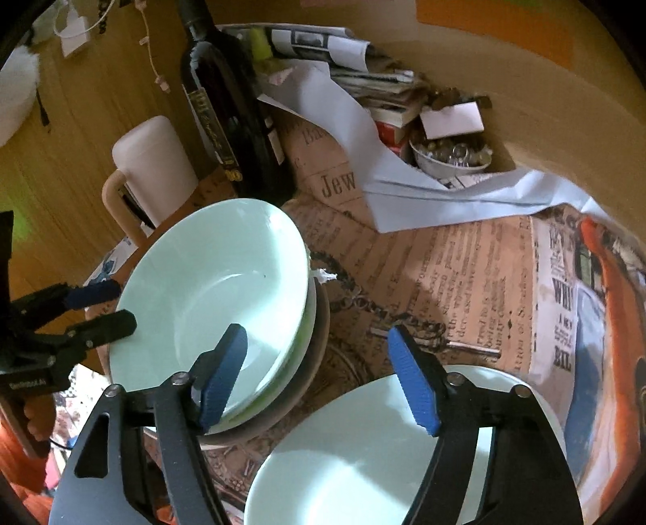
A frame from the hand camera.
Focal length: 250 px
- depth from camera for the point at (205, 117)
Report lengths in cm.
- 19.0 cm
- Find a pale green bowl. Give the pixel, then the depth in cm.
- (210, 283), 17.7 cm
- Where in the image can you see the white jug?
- (153, 157)
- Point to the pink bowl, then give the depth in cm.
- I don't see a pink bowl.
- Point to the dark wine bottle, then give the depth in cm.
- (229, 121), 19.6 cm
